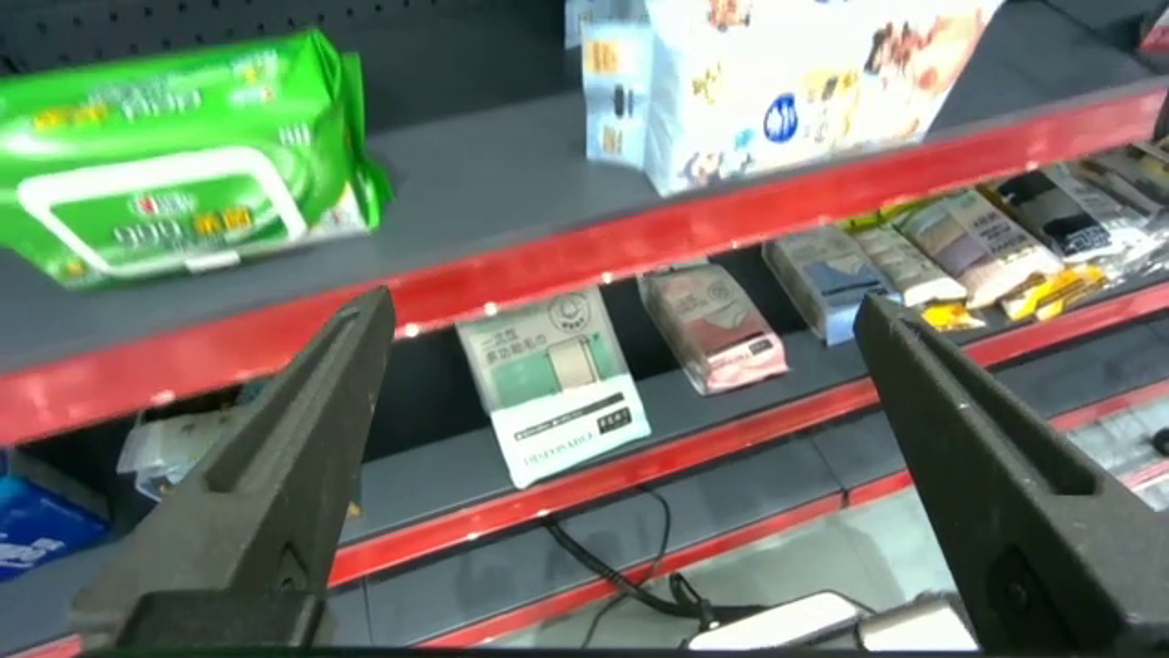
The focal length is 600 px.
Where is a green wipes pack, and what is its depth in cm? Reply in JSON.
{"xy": [185, 165], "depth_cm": 30.5}
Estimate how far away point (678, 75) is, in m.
0.34
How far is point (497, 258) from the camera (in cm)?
38.6
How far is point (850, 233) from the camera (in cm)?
94.7
